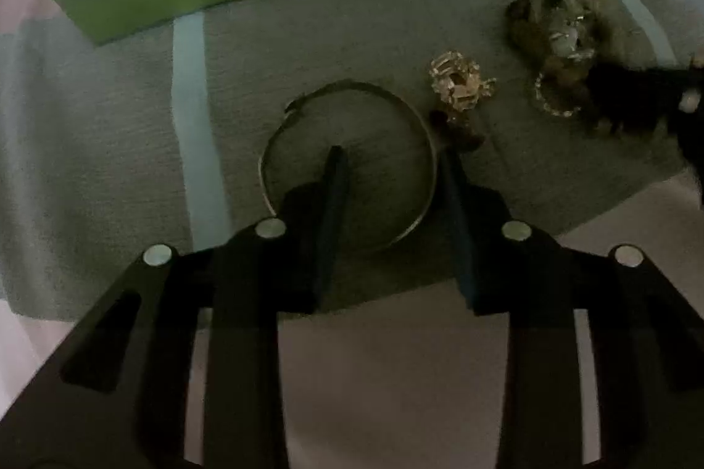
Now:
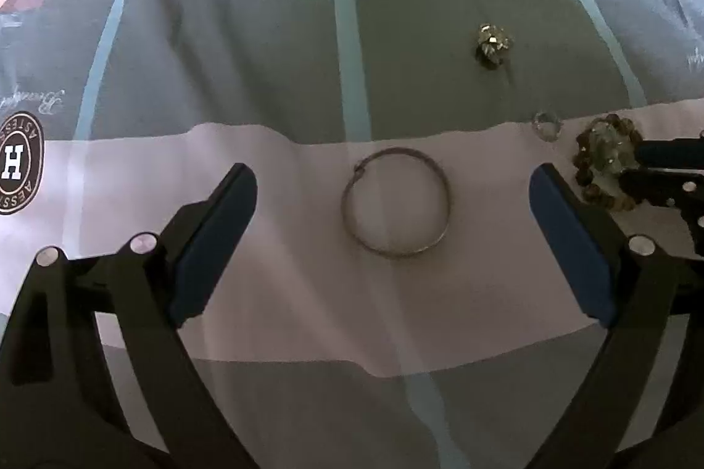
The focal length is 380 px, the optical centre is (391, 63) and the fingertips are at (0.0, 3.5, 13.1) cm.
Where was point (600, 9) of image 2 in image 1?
out of view
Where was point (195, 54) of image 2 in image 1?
[3, 178]
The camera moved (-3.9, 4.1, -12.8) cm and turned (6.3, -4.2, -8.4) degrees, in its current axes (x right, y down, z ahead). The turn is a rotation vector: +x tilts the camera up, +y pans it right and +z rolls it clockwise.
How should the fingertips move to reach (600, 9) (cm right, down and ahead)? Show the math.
Same point in image 1: out of view, so can't triangulate
Depth ≈ 29.3 cm
Right of the camera ≈ 18.2 cm
Down from the camera ≈ -4.7 cm
Offset = (right, down, depth) - fingertips = (18.2, -4.7, 29.3) - (0.0, 3.5, 13.1) = (18.2, -8.2, 16.2) cm
Between the fingers? no
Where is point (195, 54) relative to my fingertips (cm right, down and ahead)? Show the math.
Same point in image 1: (3, 178)
Lens distortion: too large to triangulate
Depth ≈ 23.4 cm
Right of the camera ≈ -13.3 cm
Down from the camera ≈ -0.6 cm
Offset = (right, down, depth) - fingertips = (-13.3, -0.6, 23.4) - (0.0, 3.5, 13.1) = (-13.3, -4.1, 10.3) cm
Between the fingers? no
